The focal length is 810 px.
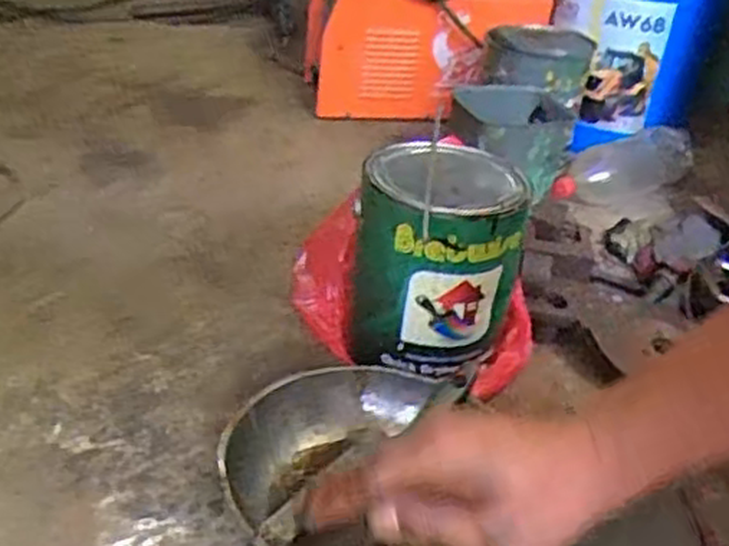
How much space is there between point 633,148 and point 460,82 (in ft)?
1.129

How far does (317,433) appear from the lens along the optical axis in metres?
0.758

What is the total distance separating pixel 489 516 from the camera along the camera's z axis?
0.367 metres

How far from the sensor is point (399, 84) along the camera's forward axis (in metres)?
1.493

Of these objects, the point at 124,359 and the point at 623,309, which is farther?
the point at 623,309

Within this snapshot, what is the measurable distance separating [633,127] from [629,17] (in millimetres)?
188

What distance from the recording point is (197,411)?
2.595 feet

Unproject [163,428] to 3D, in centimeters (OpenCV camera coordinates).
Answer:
(-18.8, 14.6, 76.5)

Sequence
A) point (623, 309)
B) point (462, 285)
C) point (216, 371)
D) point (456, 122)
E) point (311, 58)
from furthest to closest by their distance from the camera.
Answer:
point (311, 58) > point (456, 122) > point (623, 309) > point (216, 371) > point (462, 285)

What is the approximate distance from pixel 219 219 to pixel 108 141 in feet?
1.264

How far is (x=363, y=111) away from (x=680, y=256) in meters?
0.677

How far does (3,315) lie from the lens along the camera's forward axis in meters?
0.912

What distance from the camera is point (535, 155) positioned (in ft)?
3.714

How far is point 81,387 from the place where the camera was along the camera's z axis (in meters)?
0.813

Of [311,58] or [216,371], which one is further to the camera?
[311,58]

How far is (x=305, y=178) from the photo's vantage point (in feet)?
4.310

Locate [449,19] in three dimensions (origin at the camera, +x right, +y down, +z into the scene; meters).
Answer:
(0.148, -0.441, 1.402)

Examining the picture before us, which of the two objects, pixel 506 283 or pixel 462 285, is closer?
pixel 462 285

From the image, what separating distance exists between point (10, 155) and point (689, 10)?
3.678 ft

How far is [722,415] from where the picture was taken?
1.215 feet

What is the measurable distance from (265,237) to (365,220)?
14.11 inches

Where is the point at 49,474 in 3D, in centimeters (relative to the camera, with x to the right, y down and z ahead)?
(-27.1, 17.4, 70.8)

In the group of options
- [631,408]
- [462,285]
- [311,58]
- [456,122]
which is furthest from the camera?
[311,58]
